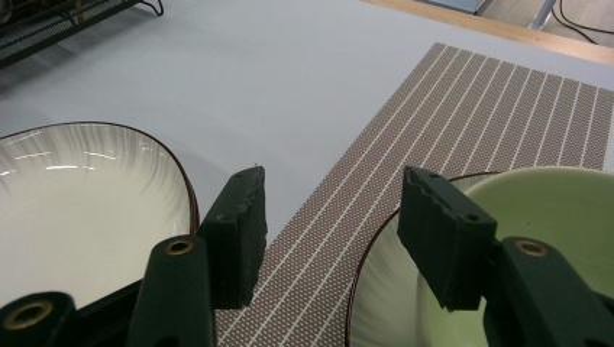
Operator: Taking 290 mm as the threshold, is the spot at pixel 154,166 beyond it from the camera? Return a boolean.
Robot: false
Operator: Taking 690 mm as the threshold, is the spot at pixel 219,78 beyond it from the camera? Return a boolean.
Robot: false
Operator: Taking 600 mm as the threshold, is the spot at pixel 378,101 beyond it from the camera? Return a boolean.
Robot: false
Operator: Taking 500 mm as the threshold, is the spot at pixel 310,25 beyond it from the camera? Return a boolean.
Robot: false
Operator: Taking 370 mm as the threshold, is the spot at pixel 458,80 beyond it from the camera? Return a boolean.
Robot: false
